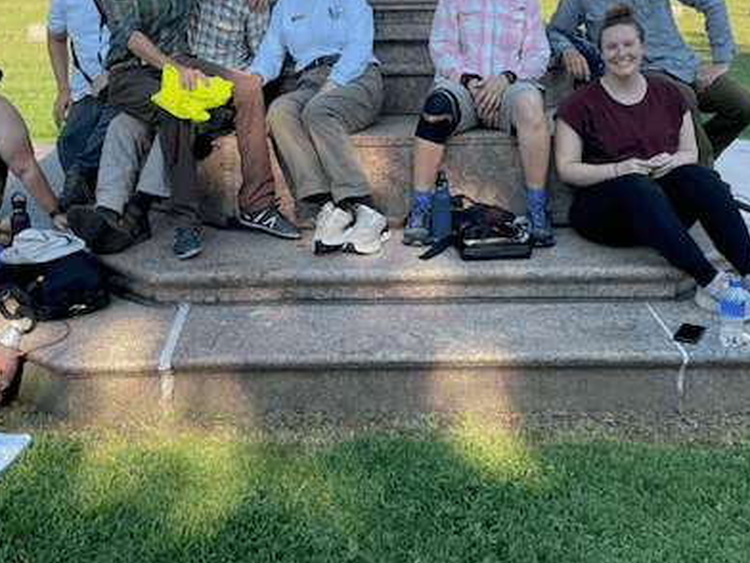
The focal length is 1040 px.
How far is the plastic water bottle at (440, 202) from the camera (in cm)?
485.2
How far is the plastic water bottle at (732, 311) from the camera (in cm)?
416.4
